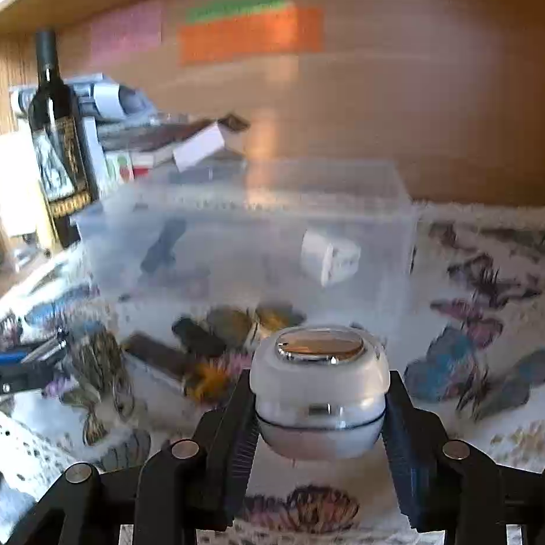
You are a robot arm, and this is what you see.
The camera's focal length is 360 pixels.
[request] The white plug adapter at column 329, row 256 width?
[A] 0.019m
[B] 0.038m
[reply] [B]
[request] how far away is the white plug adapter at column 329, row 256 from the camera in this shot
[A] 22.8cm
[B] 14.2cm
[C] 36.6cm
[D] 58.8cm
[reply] [A]
